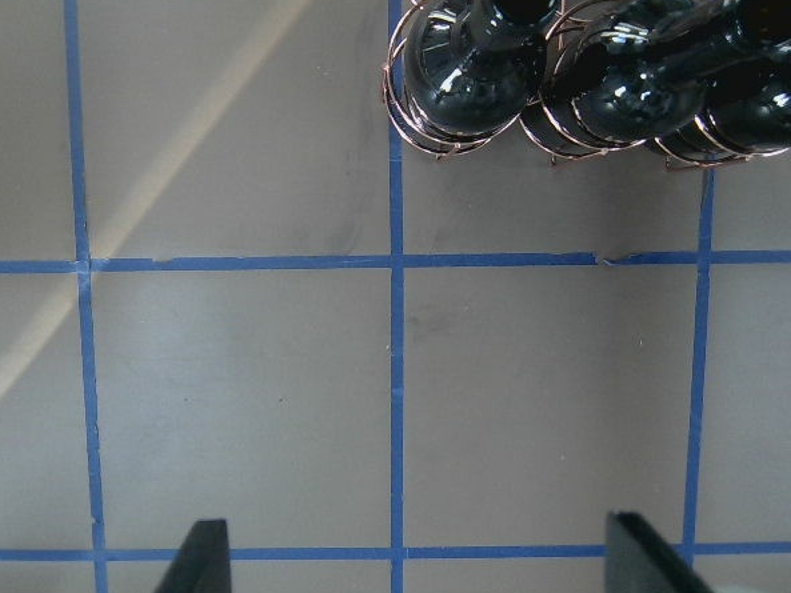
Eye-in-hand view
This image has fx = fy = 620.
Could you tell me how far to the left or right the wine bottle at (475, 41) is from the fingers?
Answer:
3.5 cm right.
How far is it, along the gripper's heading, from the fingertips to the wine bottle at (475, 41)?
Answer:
12.5 cm.
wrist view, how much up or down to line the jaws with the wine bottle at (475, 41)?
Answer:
16.1 cm up.
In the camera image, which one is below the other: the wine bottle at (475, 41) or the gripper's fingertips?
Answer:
The gripper's fingertips.
